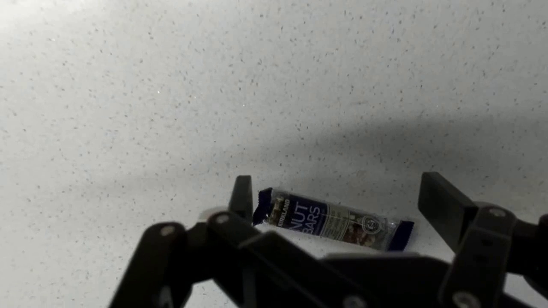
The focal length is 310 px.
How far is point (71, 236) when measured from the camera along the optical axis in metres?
0.343

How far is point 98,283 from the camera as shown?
0.360 meters

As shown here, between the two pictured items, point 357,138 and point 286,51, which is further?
point 357,138

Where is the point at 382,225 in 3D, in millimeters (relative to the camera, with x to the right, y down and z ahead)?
(107, 76, 317)

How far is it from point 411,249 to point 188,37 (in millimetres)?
312

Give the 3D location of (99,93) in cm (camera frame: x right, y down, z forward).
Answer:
(-16.8, -5.4, 29.6)

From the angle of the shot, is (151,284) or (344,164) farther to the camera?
(344,164)

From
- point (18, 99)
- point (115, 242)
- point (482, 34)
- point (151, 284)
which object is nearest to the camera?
point (151, 284)

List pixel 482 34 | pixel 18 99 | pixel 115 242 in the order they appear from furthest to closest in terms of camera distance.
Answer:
1. pixel 115 242
2. pixel 18 99
3. pixel 482 34

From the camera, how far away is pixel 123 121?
30.4 cm

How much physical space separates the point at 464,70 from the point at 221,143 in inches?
9.26

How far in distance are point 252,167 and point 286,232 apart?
3.26 inches

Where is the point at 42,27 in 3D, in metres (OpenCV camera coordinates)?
(-0.210, -0.111, 0.280)

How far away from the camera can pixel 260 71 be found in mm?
288

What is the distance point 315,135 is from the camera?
0.997 ft

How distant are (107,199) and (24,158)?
0.295ft

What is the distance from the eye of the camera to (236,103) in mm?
297

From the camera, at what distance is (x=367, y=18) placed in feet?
0.895

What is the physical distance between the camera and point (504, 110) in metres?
0.294

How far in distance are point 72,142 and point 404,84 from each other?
32.5 cm

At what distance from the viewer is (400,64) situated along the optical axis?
0.283m

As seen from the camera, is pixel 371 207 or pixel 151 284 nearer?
pixel 151 284

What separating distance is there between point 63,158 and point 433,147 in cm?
36.9
